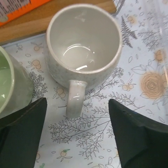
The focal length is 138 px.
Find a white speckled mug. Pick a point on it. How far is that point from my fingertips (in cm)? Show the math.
Where the fingertips would meet: pixel (77, 101), depth ≈ 14.9 cm
White speckled mug: pixel (83, 42), depth ≈ 19.7 cm
Ahead = object depth - fingertip depth = 19.7 - 14.9 = 4.8 cm
Right of the fingertips ≈ 0.8 cm
Down from the fingertips ≈ -8.0 cm
Distance = √(ahead² + right² + down²) = √(4.8² + 0.8² + (-8.0)²) = 9.4 cm
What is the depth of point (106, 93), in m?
0.220
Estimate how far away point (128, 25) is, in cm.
24.0
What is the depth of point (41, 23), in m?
0.215
